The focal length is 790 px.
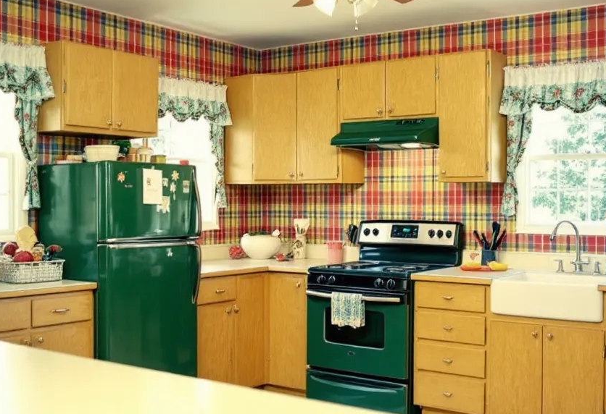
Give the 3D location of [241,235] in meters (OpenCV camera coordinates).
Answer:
(-0.47, 0.22, 6.00)

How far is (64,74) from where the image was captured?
442cm

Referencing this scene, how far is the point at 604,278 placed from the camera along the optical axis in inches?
172

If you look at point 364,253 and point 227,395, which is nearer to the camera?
point 227,395

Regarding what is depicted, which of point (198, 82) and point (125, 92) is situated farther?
point (198, 82)

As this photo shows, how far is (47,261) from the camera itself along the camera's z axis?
413 centimetres

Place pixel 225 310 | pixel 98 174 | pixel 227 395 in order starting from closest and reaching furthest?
pixel 227 395 < pixel 98 174 < pixel 225 310

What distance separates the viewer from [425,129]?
4905mm

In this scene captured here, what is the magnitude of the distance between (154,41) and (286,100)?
98 centimetres

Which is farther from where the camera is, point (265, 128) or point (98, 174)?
point (265, 128)

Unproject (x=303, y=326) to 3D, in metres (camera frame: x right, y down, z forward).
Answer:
(0.00, 0.78, 5.09)

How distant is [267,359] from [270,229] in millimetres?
1228

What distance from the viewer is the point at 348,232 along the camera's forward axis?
565cm

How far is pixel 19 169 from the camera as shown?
448 centimetres

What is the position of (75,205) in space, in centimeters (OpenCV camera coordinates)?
(-124, -1, 428)

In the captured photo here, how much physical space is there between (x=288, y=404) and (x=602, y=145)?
3.75m

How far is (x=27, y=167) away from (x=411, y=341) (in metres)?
2.41

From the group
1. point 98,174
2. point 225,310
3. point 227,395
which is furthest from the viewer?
point 225,310

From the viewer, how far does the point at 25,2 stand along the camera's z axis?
178 inches

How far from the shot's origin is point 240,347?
5.06m

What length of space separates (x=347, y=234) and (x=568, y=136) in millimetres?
1660

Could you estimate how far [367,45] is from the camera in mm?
5651

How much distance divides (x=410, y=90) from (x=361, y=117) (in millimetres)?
385
